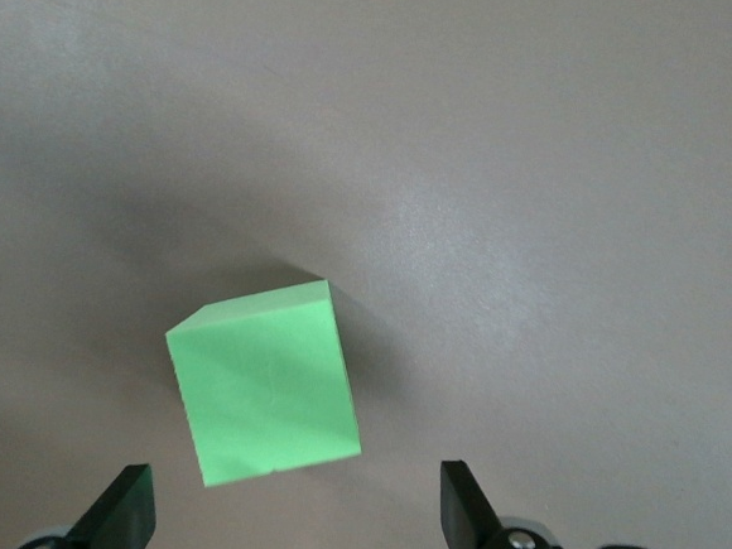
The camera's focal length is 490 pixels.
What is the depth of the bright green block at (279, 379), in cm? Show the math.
Physical size: about 5.9 cm
Endpoints: (183, 400), (344, 366)
Apparent size = sqrt((344 - 183)^2 + (400 - 366)^2) = 165 px
Distance = focal length * physical size / apparent size = 490 * 5.9 / 165 = 17.5 cm
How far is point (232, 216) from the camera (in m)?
0.229
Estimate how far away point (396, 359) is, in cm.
23.8
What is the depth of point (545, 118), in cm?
22.1
